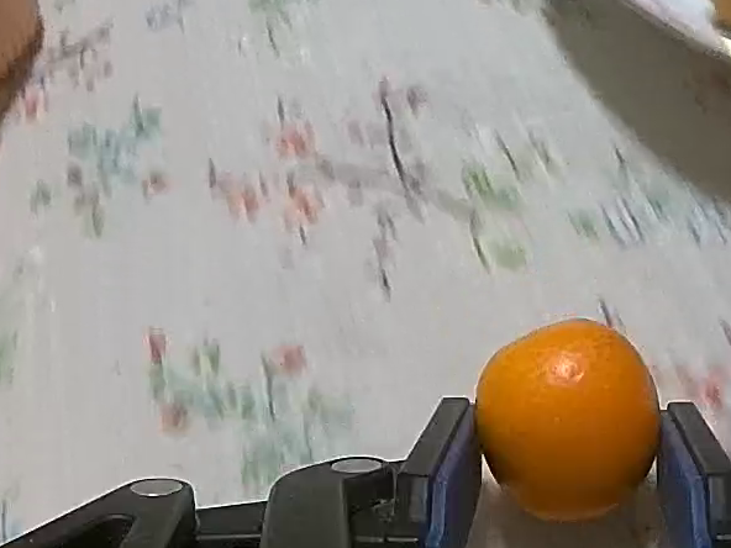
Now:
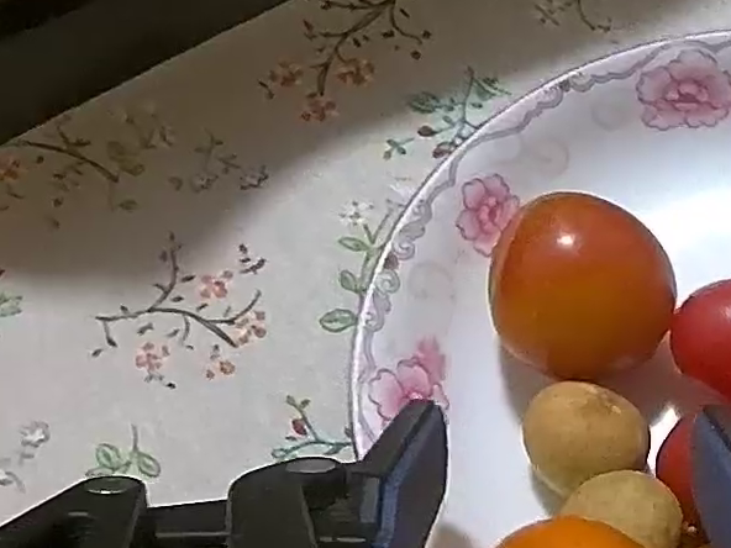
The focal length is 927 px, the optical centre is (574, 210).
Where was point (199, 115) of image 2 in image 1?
out of view
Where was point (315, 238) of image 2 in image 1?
out of view
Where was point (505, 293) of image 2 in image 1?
out of view
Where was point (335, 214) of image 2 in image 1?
out of view
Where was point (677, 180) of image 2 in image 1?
out of view
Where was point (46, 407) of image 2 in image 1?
out of view
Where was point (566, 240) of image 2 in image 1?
out of view
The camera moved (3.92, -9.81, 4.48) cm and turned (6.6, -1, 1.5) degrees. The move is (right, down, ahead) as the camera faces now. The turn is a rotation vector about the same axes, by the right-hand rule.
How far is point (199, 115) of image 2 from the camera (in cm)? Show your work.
In image 1: out of view, so can't triangulate
Depth ≈ 28.8 cm
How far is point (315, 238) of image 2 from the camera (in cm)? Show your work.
In image 1: out of view, so can't triangulate
Depth ≈ 25.9 cm
